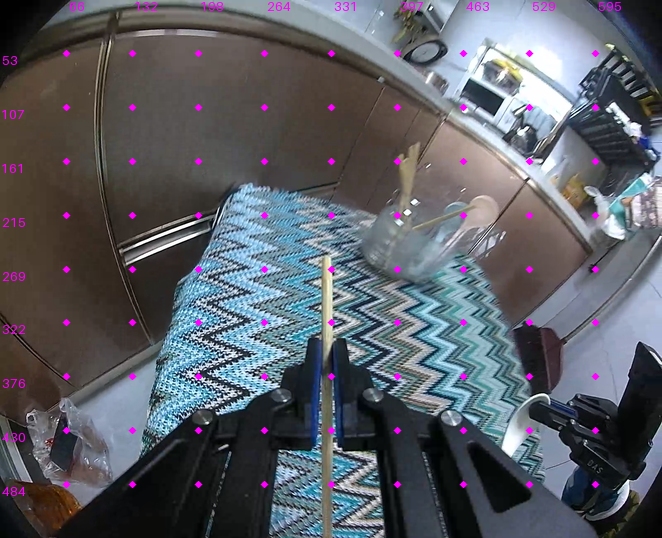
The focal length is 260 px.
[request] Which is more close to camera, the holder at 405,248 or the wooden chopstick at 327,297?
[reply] wooden chopstick
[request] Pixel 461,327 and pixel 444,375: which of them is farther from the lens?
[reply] pixel 461,327
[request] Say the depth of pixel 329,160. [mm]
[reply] 568
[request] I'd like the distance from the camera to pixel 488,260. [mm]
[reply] 1010
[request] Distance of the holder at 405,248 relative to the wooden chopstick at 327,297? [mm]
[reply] 266
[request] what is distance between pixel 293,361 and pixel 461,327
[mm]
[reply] 298
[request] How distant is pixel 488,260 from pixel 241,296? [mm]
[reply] 1123
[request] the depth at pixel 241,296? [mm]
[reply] 282
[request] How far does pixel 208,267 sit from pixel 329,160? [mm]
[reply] 416
